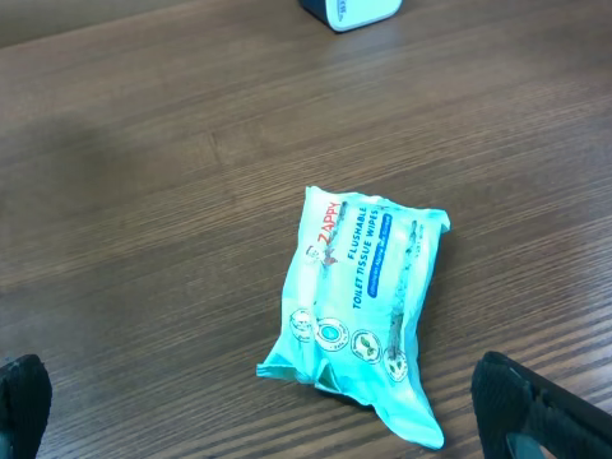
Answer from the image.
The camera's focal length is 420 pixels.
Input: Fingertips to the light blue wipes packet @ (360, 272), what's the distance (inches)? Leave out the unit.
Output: 4.2
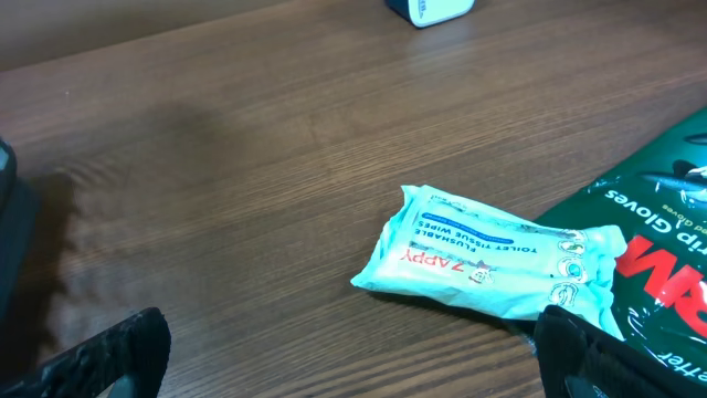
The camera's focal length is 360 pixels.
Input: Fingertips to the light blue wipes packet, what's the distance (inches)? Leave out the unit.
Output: 4.1
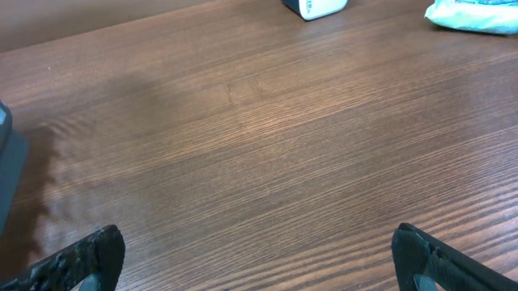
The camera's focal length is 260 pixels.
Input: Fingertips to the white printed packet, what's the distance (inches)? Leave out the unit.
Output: 16.3
